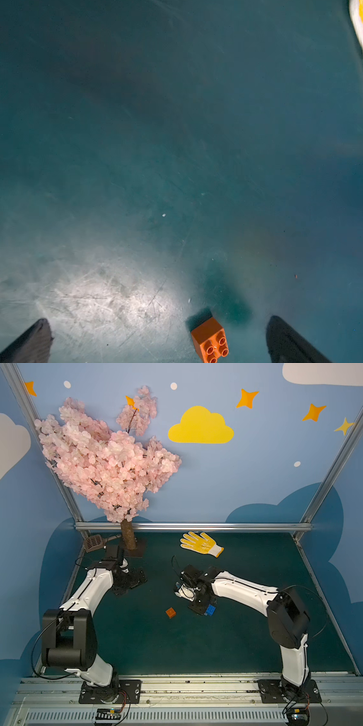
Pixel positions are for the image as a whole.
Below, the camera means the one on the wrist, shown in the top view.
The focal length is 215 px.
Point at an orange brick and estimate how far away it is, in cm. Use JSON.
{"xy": [210, 341], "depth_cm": 22.9}
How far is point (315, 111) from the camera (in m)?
0.25
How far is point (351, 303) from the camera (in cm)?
37.2
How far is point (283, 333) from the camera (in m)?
0.08
